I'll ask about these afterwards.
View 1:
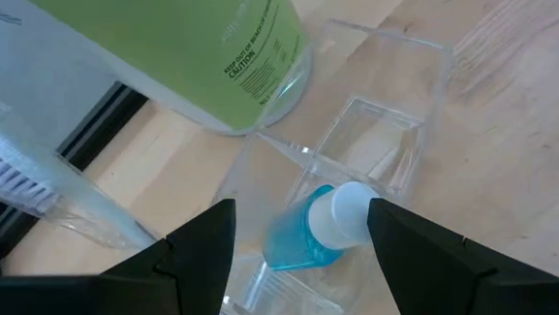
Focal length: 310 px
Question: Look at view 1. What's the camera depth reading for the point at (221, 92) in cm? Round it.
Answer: 17

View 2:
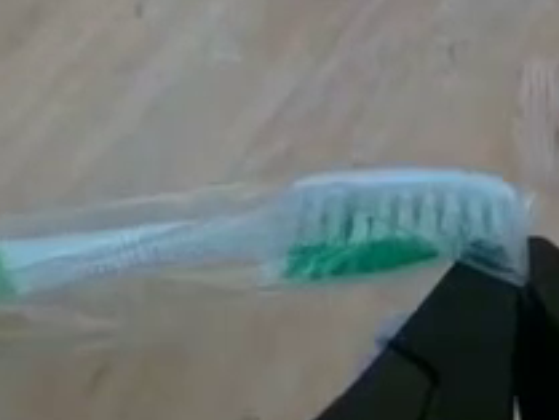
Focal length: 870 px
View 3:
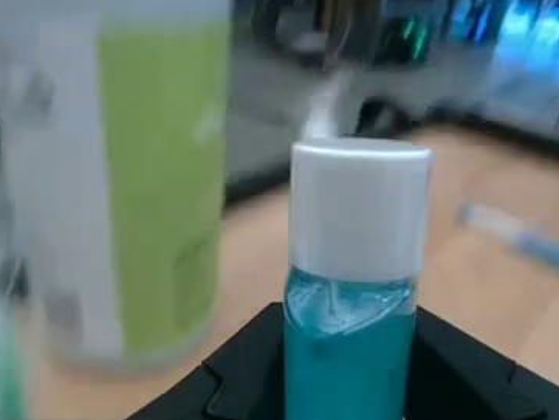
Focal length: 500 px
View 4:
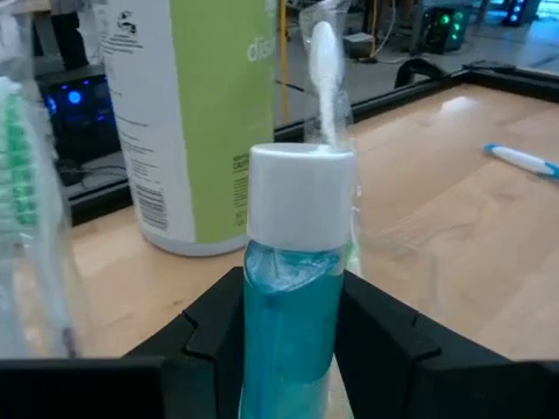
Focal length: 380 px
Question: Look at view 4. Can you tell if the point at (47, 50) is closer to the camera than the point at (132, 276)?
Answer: No.

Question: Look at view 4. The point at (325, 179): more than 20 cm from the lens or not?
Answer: No.

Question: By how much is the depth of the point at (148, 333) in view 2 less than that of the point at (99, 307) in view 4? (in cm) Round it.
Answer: 5

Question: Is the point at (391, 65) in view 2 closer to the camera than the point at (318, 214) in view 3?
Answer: No.

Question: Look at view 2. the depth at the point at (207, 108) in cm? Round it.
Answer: 18

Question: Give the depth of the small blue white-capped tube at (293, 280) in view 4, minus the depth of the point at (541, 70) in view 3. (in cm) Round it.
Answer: -457

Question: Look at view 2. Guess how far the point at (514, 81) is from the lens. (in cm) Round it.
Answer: 20

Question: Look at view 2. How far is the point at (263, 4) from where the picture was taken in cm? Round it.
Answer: 18

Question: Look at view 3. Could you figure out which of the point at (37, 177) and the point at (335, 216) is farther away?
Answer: point at (37, 177)

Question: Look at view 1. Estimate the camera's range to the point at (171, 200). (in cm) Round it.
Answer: 24

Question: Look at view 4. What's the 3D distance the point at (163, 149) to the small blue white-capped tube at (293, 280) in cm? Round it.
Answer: 17

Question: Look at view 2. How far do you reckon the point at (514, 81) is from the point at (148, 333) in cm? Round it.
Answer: 10

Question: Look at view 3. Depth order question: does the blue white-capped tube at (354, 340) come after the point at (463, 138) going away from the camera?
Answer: No.

